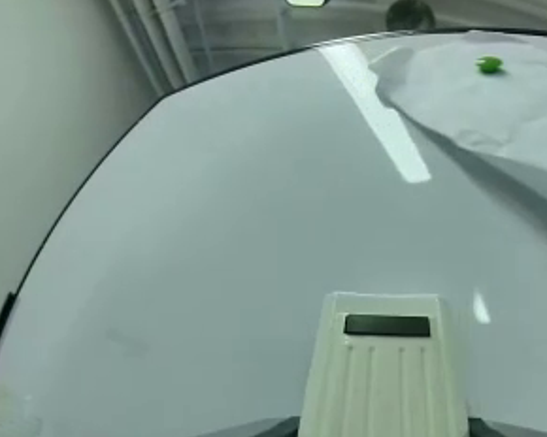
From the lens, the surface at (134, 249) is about 29.9 cm away.
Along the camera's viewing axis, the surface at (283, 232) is 19.7 cm out.
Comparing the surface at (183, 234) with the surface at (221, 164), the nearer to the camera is the surface at (183, 234).
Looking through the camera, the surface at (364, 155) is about 21.3 cm away.
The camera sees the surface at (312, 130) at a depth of 27.6 cm.
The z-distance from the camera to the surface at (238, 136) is 34.5 cm.
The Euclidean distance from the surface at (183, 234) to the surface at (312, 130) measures 14.8 cm.
